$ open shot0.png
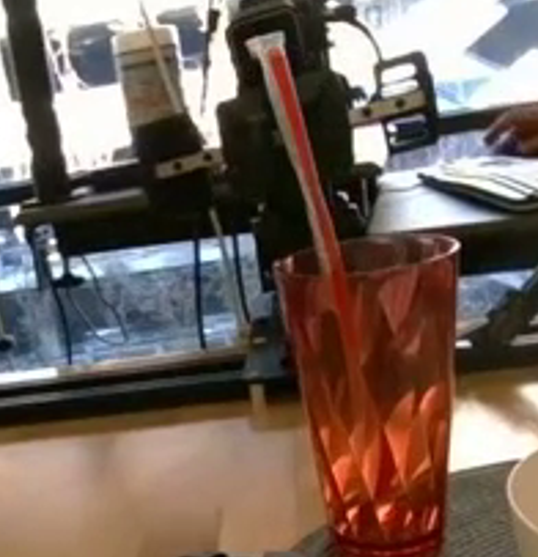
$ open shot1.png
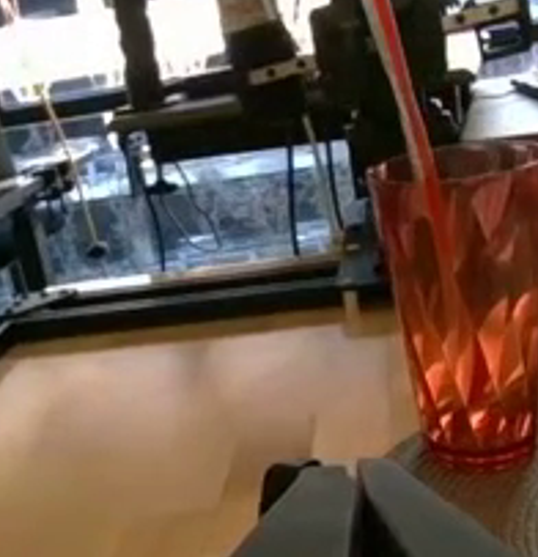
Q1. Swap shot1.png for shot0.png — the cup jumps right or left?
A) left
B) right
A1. A)

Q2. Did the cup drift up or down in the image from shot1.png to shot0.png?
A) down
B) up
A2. A)

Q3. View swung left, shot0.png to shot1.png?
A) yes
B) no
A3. A)

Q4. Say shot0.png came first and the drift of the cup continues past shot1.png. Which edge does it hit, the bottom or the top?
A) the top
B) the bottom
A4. A)

